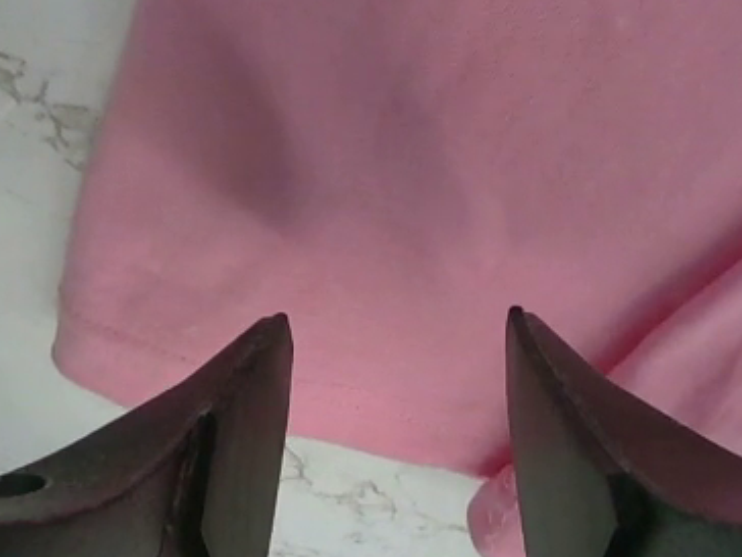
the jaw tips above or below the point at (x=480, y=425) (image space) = above
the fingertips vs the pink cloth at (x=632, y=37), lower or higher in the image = lower
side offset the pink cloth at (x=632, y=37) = right by 4 centimeters
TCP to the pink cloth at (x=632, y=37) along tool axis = 3 centimeters
